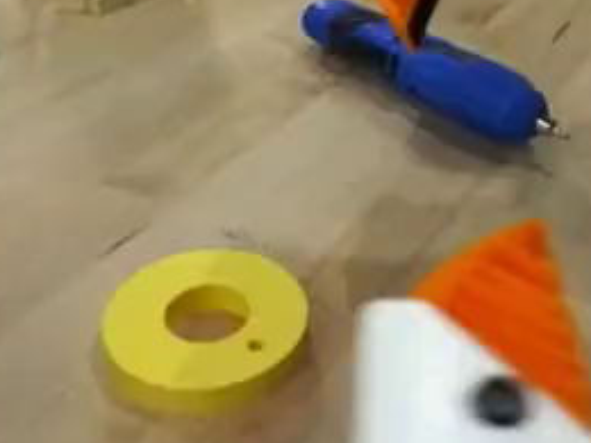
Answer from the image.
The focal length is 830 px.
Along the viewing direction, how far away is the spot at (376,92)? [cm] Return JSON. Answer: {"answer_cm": 57.1}
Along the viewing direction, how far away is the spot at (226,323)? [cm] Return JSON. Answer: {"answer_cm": 39.5}
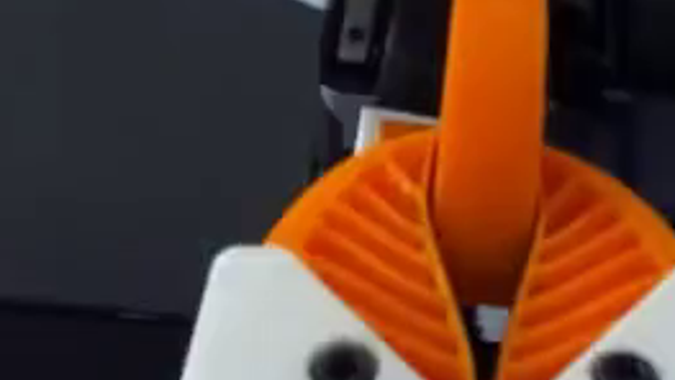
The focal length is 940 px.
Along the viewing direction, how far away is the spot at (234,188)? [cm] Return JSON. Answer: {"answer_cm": 230.7}
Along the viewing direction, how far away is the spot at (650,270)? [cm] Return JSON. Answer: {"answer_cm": 16.0}
